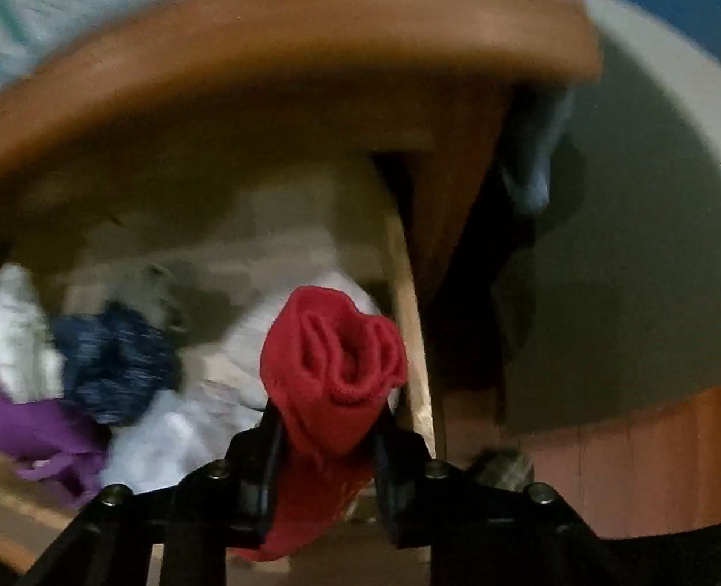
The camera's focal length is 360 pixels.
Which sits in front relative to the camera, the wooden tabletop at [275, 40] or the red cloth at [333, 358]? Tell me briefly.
I'd say the wooden tabletop.
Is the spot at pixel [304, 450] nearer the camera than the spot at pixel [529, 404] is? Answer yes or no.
yes
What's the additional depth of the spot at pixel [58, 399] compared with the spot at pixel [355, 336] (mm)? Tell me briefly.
The spot at pixel [58, 399] is 56 mm farther back.
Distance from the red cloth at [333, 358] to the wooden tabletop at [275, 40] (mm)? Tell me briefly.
Roughly 84 mm in a straight line.
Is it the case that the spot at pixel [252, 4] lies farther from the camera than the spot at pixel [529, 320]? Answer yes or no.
no
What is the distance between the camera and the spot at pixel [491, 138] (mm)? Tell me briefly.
Depth: 137 mm.
